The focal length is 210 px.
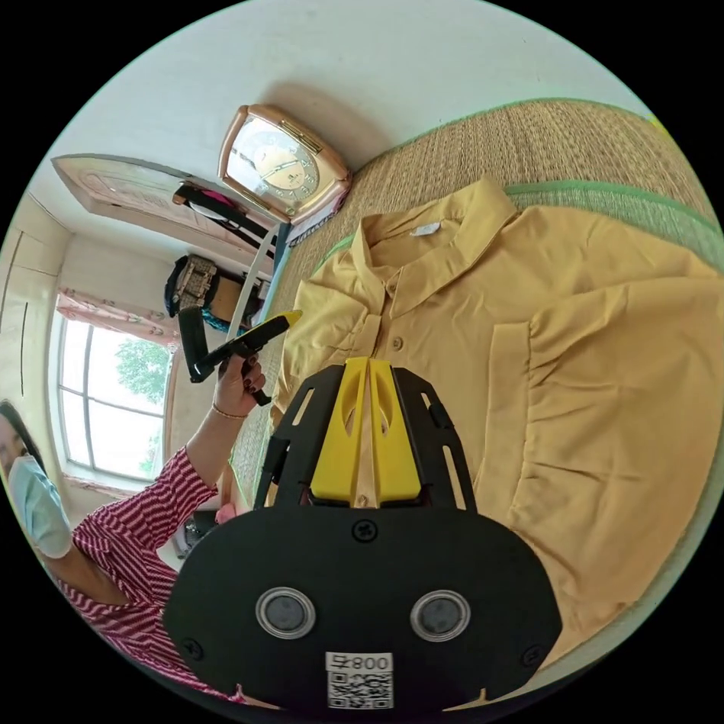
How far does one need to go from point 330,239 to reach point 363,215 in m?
0.11

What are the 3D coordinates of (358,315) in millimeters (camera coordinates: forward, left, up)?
(304, 6, 67)

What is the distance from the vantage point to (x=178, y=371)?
1.98m

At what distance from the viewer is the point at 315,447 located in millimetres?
70

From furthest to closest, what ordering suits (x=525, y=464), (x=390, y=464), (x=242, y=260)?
(x=242, y=260) > (x=525, y=464) > (x=390, y=464)

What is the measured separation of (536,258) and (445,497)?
0.20 m

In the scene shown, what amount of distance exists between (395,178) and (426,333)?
0.34 m

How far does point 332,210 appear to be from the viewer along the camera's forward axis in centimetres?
44.9

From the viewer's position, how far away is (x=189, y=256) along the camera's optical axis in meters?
1.32

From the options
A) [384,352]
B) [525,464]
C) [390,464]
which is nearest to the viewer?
[390,464]

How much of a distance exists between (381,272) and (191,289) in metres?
1.91

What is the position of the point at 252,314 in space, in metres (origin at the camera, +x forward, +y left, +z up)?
(1.812, 1.021, 0.440)

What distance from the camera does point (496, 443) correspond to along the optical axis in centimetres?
14.3

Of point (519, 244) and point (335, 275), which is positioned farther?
point (335, 275)

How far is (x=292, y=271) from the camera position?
591 millimetres

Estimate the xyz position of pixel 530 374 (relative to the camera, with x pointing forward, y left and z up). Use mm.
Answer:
(132, -128, -9)

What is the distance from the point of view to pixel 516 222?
0.14 meters

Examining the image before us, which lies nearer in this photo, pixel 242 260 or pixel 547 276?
pixel 547 276

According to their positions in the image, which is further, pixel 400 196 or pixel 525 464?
pixel 400 196

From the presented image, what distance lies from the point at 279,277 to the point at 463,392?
0.71 meters

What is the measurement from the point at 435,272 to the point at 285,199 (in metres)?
0.66

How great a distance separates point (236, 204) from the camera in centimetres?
66.7

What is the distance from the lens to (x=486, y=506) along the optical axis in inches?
5.22
